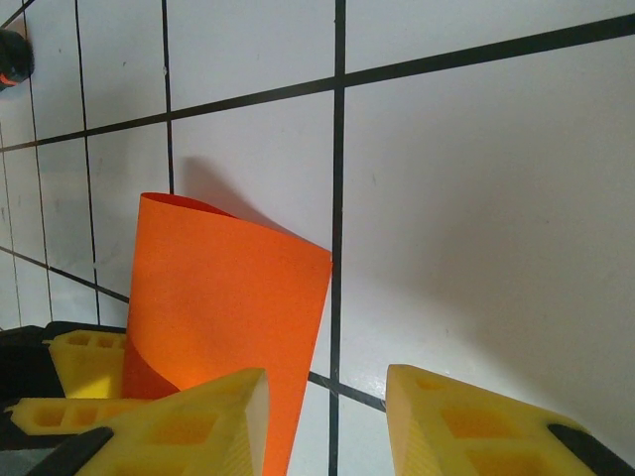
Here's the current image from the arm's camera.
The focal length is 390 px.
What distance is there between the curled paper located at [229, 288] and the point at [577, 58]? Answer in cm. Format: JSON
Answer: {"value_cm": 13}
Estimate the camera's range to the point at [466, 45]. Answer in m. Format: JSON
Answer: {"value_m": 0.10}
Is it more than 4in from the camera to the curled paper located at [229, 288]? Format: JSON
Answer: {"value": true}
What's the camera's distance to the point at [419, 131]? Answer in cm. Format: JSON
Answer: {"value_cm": 11}
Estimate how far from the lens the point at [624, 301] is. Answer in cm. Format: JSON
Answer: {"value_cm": 8}
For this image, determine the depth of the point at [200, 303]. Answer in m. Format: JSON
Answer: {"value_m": 0.16}
